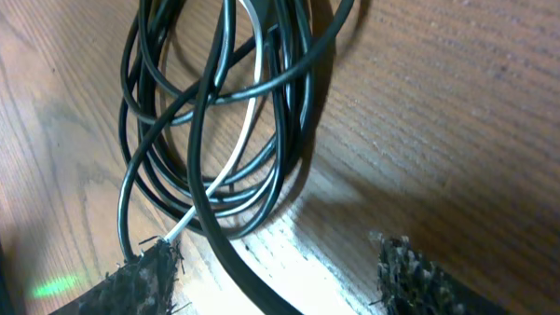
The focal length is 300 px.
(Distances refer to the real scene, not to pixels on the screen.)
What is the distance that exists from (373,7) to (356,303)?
0.110 m

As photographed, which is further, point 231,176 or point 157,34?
point 157,34

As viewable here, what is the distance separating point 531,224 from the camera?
87mm

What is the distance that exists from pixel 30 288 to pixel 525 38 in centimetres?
37.1

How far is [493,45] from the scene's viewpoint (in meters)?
0.095

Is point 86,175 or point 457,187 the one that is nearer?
point 457,187

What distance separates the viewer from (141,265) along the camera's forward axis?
0.079 metres

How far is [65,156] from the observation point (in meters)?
0.239

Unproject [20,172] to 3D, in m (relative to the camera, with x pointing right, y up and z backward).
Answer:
(-0.255, -0.015, -0.286)

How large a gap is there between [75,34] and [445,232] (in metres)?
0.295

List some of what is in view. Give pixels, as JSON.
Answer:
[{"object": "white cable", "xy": [222, 175]}, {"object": "black strand", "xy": [253, 278]}]

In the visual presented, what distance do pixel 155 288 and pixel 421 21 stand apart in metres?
0.120

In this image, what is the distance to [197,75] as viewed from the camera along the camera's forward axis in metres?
0.163

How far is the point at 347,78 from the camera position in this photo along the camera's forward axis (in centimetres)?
11.8

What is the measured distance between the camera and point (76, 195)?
0.226 m

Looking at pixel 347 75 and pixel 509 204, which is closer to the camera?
pixel 509 204

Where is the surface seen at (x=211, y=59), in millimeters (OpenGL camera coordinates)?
(-28, 40, -121)

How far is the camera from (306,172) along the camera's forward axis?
12.5 cm
